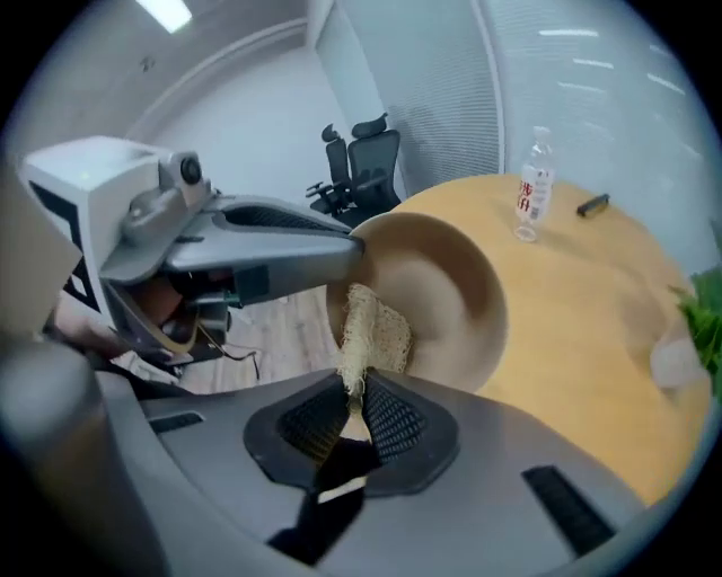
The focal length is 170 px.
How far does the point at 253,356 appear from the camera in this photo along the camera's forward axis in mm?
1234

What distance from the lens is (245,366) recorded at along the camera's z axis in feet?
3.988

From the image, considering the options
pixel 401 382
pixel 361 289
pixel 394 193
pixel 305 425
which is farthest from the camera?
pixel 394 193

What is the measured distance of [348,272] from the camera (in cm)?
10.4

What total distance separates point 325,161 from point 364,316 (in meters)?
2.731

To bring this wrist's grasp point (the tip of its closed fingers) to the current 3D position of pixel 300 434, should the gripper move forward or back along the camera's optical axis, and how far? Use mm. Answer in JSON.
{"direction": "back", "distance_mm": 51}

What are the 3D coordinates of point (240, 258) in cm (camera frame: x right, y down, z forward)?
(-5.1, -1.1, 6.3)

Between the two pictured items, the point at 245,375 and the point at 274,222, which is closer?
the point at 274,222

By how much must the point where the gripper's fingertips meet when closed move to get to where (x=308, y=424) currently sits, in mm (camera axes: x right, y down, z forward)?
(-16, 9, -46)

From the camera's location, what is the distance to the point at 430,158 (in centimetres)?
107.6

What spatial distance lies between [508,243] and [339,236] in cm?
38.1

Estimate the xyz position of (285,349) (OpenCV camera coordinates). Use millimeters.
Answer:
(-576, 503, 1195)

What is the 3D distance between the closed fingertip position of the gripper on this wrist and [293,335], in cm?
131.5

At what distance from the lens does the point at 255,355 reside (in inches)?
49.61

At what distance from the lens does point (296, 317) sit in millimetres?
1381

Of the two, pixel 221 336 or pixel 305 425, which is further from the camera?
pixel 221 336

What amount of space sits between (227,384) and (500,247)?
1.957 metres

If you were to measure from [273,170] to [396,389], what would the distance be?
2848 millimetres

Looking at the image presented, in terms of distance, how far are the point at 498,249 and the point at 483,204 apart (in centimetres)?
20.5

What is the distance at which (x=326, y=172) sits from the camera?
7.270 feet

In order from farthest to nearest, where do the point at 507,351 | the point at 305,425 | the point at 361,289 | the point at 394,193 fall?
the point at 394,193, the point at 507,351, the point at 361,289, the point at 305,425

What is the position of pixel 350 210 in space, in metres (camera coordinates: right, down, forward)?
(-0.093, -0.639, 1.387)

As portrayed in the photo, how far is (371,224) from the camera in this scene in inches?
3.93

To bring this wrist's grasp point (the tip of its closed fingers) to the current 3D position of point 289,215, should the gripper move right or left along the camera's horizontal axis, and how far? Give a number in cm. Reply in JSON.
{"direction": "left", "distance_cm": 4.3}

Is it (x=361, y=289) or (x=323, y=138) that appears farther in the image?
(x=323, y=138)

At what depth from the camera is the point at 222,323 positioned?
9.9cm

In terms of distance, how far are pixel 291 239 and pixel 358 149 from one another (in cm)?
154.0
